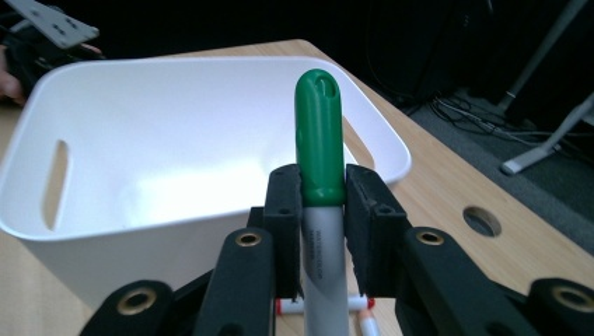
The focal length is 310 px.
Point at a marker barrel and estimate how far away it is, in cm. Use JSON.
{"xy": [324, 280], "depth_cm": 9.4}
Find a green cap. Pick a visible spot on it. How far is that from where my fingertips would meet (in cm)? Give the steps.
Where the fingertips would meet: at (320, 186), depth ≈ 11.2 cm
Green cap: at (318, 133), depth ≈ 10.1 cm
Ahead = object depth - fingertip depth = 10.1 - 11.2 = -1.1 cm
Right of the fingertips ≈ -0.1 cm
Down from the fingertips ≈ -1.8 cm
Distance = √(ahead² + right² + down²) = √((-1.1)² + (-0.1)² + (-1.8)²) = 2.1 cm
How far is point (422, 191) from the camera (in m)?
0.415
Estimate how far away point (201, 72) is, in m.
0.291
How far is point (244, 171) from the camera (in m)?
0.382
